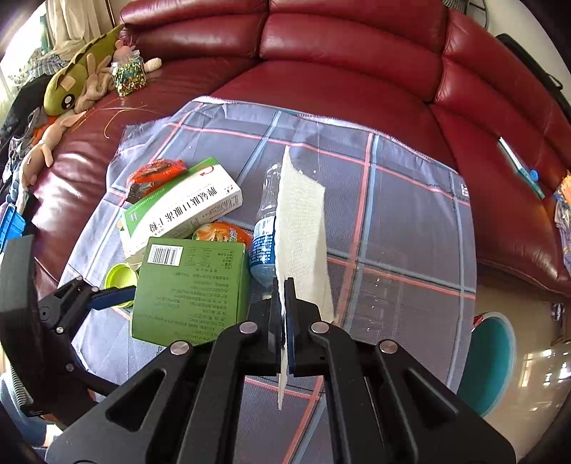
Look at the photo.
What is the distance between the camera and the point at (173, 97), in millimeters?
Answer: 465 mm
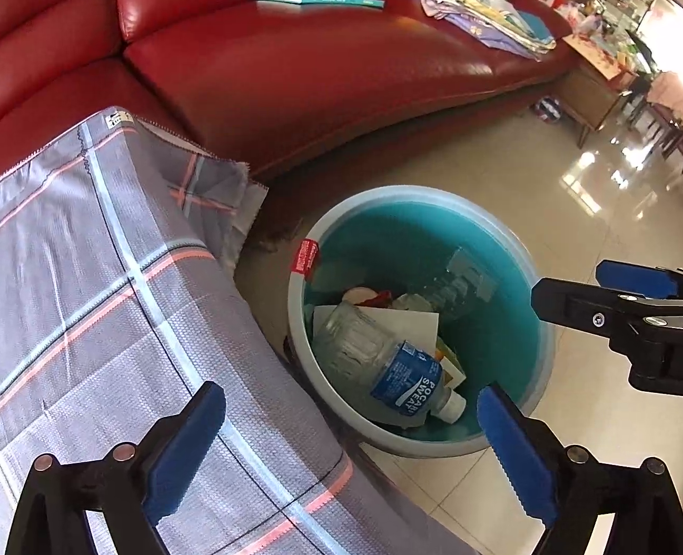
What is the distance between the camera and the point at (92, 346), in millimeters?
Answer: 138 mm
